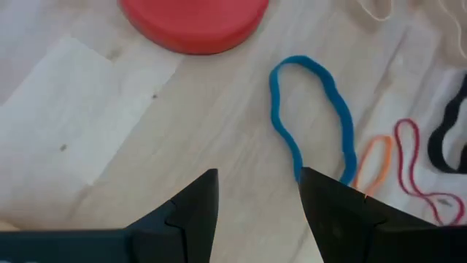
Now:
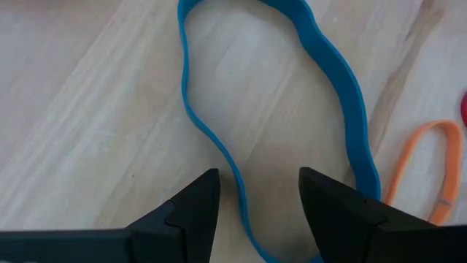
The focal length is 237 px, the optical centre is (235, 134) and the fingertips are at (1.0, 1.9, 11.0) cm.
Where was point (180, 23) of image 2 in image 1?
[273, 76]
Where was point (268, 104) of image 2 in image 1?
[308, 122]
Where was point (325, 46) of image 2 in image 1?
[336, 93]
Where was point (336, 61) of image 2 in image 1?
[341, 103]
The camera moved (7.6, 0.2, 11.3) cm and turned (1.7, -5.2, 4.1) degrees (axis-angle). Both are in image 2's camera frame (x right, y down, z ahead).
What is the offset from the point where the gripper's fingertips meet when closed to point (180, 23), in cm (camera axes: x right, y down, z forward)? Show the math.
In image 1: (273, 76)
Lens distortion: small
With the camera's turn undone = (273, 76) rotated by (-1.7, 5.2, -4.1) degrees = (291, 79)
Parallax in x = 291 - 180 = 111 px
Pixels from centre = 291 - 235 = 56 px
Depth = (focal length × move right - pixels from centre × move ahead) / parallax = (237 × 7.6 - 56 × 11.3) / 111 = (1801.2 - 632.8) / 111 = 1168.4 / 111 = 10.5 cm
Right of the camera = (x - centre x) × depth / focal length = (180 - 235) × 10.5 / 237 = -2.4 cm
Down from the camera = (y - centre y) × depth / focal length = (23 - 134) × 10.5 / 237 = -4.9 cm
From the fingertips = (right, down, depth) - fingertips = (-2.4, -4.9, 10.5) - (1.0, 1.9, 11.0) = (-3.4, -6.8, -0.5) cm
Would closing now pinch that exact spot? no
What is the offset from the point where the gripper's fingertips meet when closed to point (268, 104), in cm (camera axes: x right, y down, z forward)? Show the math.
In image 1: (308, 122)
Lens distortion: small
With the camera's turn undone = (308, 122) rotated by (-1.7, 5.2, -4.1) degrees = (331, 123)
Parallax in x = 331 - 268 = 63 px
Pixels from centre = 331 - 235 = 96 px
Depth = (focal length × move right - pixels from centre × move ahead) / parallax = (237 × 7.6 - 96 × 11.3) / 63 = (1801.2 - 1084.8) / 63 = 716.4 / 63 = 11.4 cm
Right of the camera = (x - centre x) × depth / focal length = (268 - 235) × 11.4 / 237 = 1.6 cm
Down from the camera = (y - centre y) × depth / focal length = (104 - 134) × 11.4 / 237 = -1.4 cm
From the fingertips = (right, down, depth) - fingertips = (1.6, -1.4, 11.4) - (1.0, 1.9, 11.0) = (0.6, -3.3, 0.4) cm
Would closing now pinch that exact spot? no
